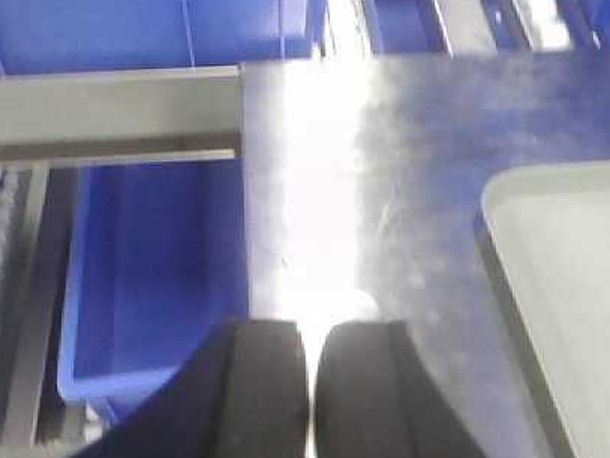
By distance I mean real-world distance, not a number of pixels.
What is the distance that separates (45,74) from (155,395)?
0.472 meters

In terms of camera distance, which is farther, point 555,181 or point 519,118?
point 519,118

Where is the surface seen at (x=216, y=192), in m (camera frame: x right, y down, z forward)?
(-0.132, -0.055, 1.110)

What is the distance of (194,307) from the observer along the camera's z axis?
979 millimetres

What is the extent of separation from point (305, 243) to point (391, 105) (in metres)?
0.130

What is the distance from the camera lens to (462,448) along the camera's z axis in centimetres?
8.8

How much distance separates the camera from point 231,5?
18.98 inches

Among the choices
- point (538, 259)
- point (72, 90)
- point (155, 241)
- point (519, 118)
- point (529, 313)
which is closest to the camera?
point (529, 313)

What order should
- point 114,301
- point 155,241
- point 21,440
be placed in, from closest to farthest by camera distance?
point 21,440, point 114,301, point 155,241

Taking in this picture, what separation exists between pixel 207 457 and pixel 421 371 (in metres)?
0.036

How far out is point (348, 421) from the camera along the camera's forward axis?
0.093m

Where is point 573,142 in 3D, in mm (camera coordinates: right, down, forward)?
(163, -53, 458)

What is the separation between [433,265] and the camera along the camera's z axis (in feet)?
1.291

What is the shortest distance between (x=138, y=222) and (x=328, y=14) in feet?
1.858

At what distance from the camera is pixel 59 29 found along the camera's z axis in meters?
0.484

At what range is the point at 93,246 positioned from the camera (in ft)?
2.942

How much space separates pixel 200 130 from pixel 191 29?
3.76 inches

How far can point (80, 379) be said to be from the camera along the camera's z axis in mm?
793

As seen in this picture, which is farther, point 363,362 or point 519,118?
point 519,118

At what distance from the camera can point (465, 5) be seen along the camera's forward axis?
56.0 cm

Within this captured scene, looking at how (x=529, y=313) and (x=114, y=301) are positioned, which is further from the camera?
(x=114, y=301)

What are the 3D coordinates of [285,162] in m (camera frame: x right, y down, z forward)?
(-0.012, -0.040, 0.444)

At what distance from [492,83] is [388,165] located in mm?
111
